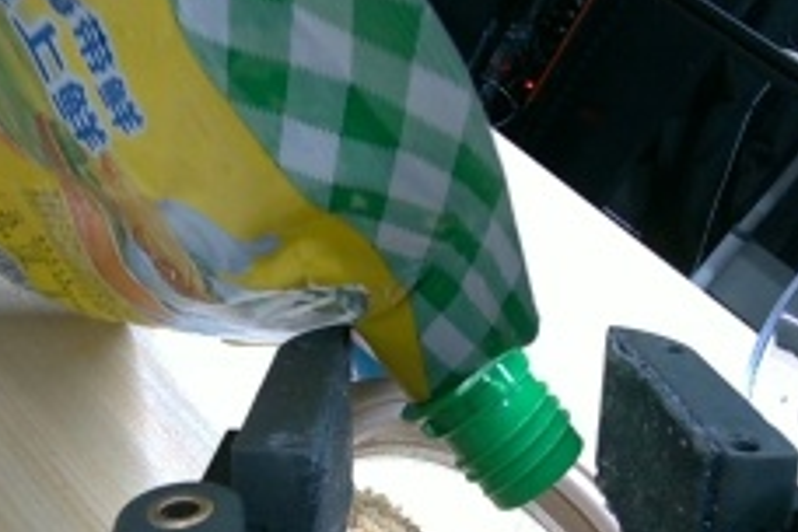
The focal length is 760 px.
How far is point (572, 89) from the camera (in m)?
1.991
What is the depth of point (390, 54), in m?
0.098
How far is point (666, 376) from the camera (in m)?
0.090
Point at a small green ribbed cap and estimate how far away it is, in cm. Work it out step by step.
Pixel: (498, 418)
Opposite edges: (459, 461), (551, 396)
Size in the image = √((551 - 459)² + (461 - 396)²) = 113 px
Real size ≈ 1.5 cm
Depth = focal length × real size / size in the image = 760 × 1.5 / 113 = 10.1 cm
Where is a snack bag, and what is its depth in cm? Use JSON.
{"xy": [215, 169], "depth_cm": 10.4}
